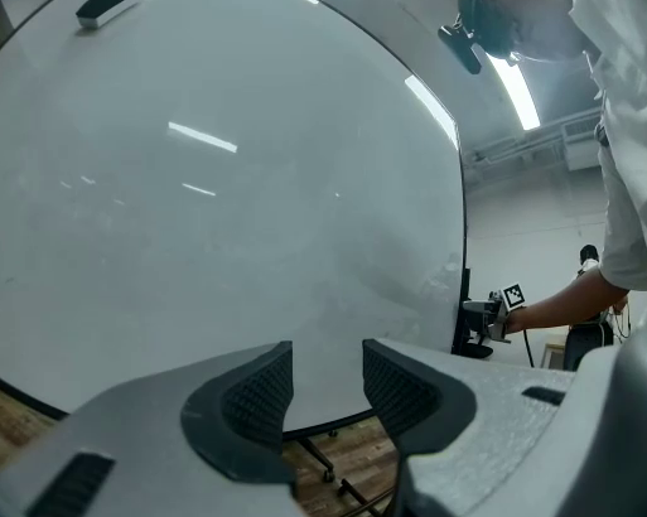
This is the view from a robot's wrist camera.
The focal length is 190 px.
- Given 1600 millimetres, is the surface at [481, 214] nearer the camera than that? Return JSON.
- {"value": false}
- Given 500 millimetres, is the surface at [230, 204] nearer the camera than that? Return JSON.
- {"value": true}
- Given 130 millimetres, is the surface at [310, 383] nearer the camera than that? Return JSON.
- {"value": false}
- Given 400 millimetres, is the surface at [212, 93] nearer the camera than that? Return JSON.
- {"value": true}
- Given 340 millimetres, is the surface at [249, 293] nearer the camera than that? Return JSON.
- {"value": true}
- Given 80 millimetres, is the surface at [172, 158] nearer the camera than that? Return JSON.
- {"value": false}
